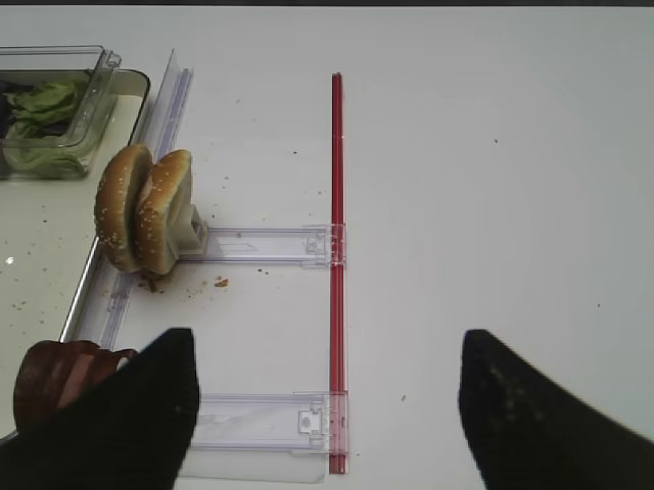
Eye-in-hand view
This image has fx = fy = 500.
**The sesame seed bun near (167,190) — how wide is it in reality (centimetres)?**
Measured across, the sesame seed bun near (167,190) comes to 2.9 centimetres.

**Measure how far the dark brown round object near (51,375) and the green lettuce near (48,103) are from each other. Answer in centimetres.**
The segment joining the dark brown round object near (51,375) and the green lettuce near (48,103) has a length of 29.8 centimetres.

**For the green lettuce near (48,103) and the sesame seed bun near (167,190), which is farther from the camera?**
Comparing how far the green lettuce near (48,103) and the sesame seed bun near (167,190) are from the camera, the farther is the green lettuce.

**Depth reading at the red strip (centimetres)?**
The red strip sits 31.0 centimetres from the camera.

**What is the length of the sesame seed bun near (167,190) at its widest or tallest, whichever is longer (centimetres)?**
The longest measurement of the sesame seed bun near (167,190) is around 8.6 centimetres.

